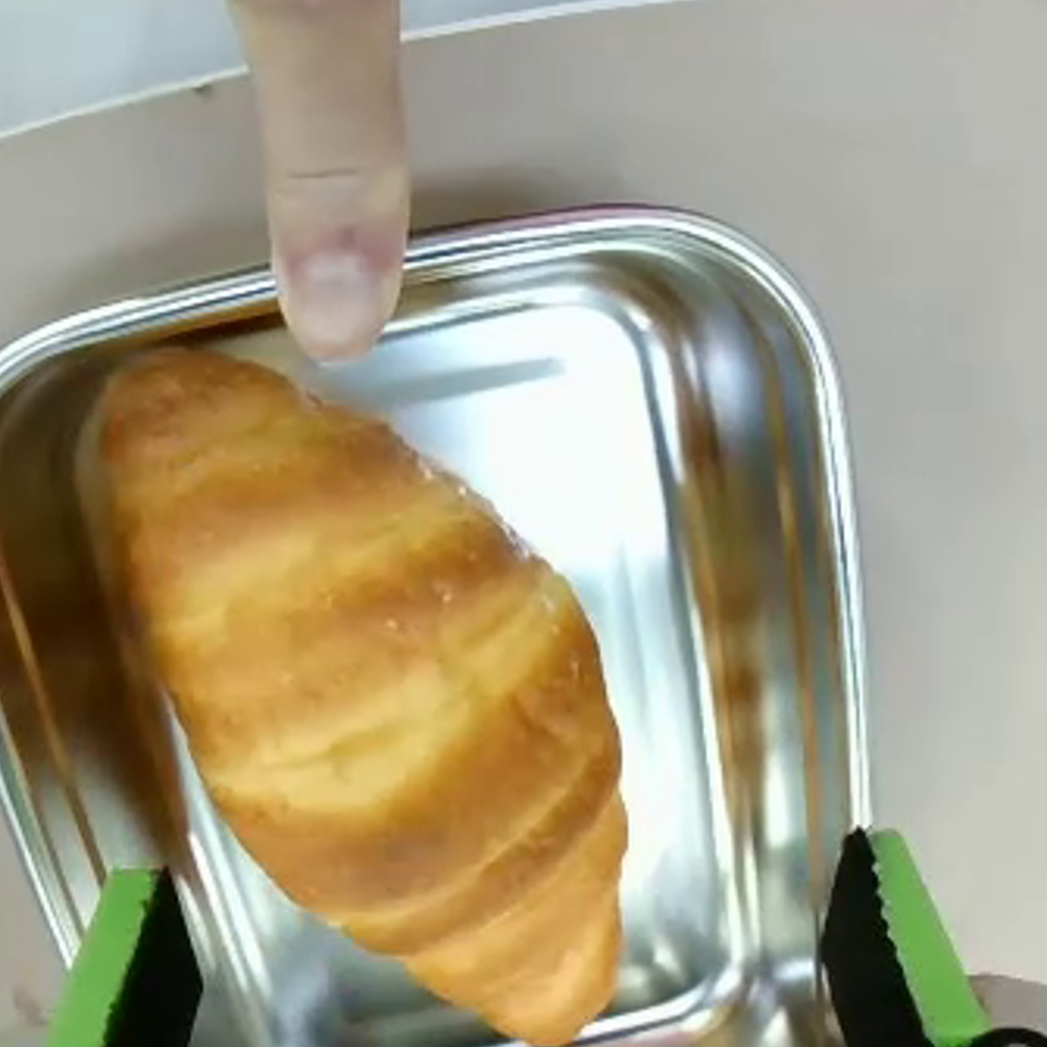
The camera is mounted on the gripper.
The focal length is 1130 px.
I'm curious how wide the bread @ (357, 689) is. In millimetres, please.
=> 64 mm
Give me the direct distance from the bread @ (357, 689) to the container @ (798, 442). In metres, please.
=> 0.073 m
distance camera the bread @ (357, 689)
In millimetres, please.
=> 165 mm
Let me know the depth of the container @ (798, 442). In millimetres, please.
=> 156 mm
